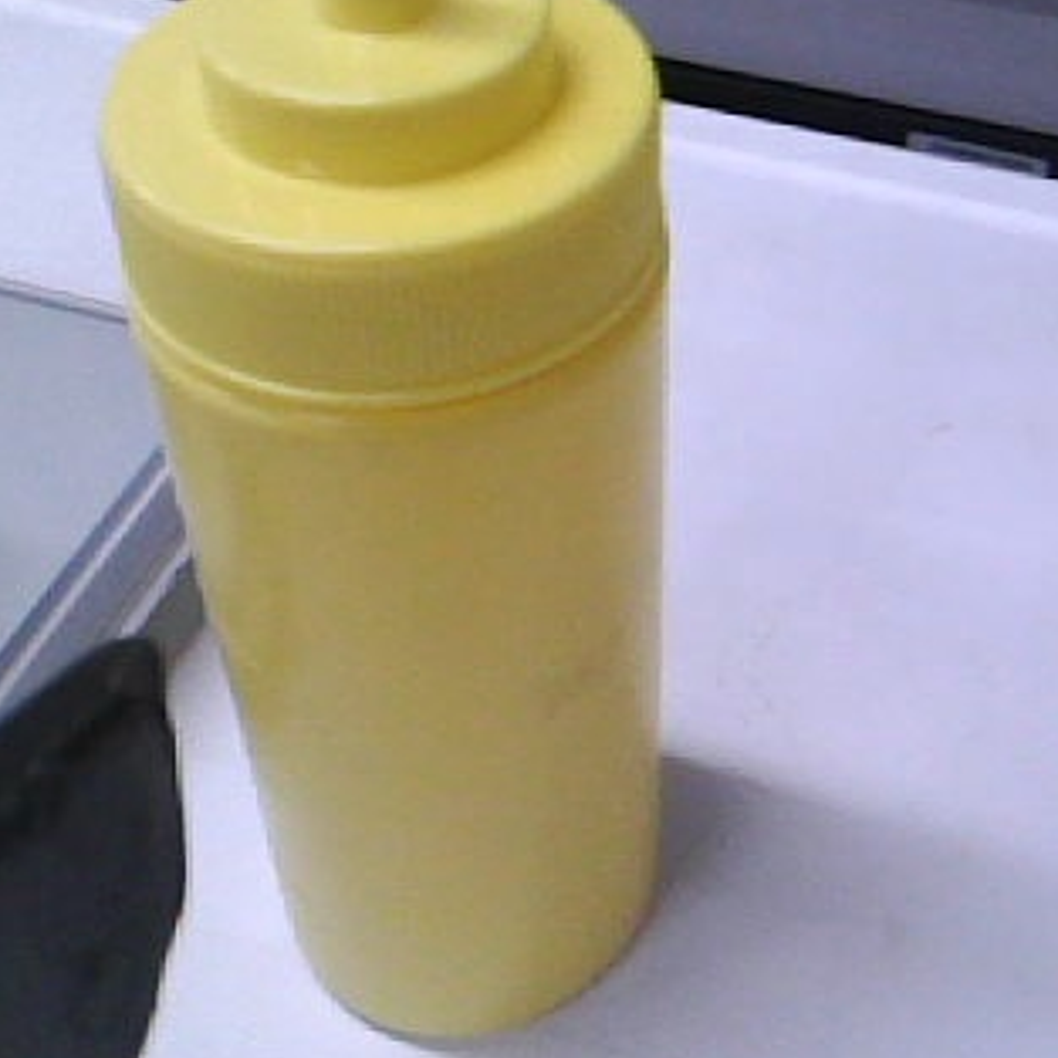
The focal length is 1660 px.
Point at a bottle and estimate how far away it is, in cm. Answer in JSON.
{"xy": [387, 140], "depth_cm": 16.3}
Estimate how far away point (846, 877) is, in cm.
28.7
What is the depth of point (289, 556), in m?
0.187
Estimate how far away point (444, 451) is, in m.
0.176
